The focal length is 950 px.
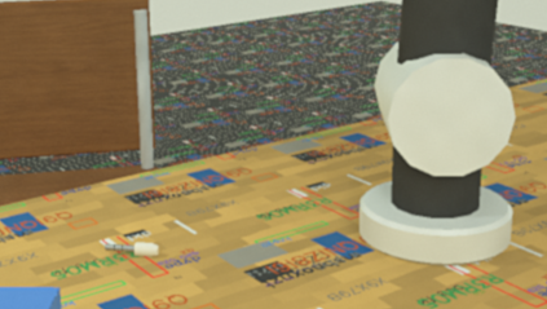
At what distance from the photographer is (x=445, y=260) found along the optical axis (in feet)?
2.86

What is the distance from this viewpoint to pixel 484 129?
0.85 m

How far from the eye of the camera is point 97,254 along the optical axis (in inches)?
35.36

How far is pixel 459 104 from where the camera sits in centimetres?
83.9

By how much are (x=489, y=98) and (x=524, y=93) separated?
625 mm

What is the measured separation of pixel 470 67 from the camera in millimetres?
828

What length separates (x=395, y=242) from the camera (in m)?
0.88

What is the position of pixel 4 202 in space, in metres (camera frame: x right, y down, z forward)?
(-0.558, 0.100, 1.943)

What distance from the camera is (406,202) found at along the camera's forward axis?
90.2cm

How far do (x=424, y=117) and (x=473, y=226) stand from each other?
113 mm

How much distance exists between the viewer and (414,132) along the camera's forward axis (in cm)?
84.7

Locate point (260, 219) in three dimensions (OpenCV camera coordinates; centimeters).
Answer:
(-1.3, 6.6, 98.0)

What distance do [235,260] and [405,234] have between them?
0.512 feet

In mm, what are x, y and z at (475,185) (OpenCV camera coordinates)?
(185, 28, 897)

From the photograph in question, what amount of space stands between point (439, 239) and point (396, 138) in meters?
0.10

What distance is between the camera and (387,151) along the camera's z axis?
3.879 ft
